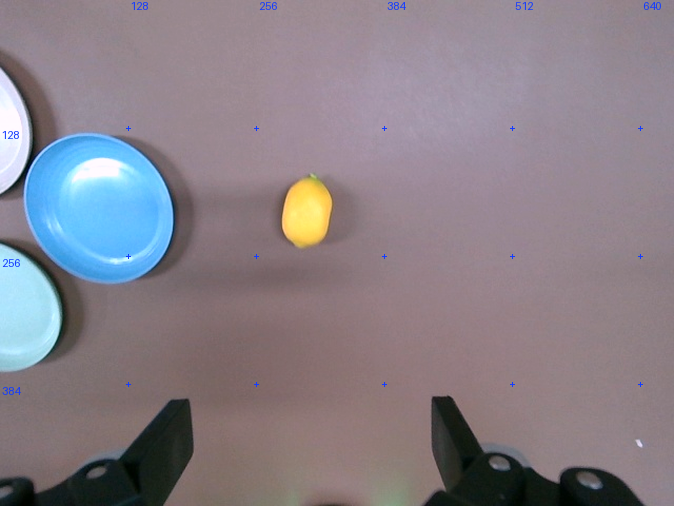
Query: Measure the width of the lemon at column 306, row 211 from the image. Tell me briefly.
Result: Close to 6.2 cm.
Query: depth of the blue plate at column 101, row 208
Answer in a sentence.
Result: Its depth is about 55.7 cm.
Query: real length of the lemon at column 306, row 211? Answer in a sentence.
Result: It's 9.3 cm long.
